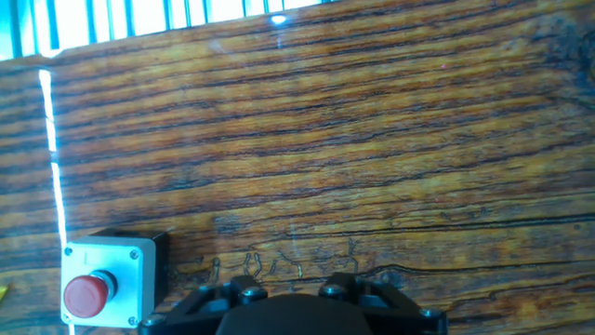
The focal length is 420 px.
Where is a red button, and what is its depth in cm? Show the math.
Pixel: (85, 292)
Endpoints: (64, 296), (107, 296)
Size in the image = 107 − 64 = 43 px
Real size ≈ 3.3 cm
Depth = focal length × real size / size in the image = 420 × 3.3 / 43 = 32.2 cm
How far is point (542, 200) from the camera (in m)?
0.411
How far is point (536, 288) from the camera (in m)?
0.413
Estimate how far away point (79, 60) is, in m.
0.425
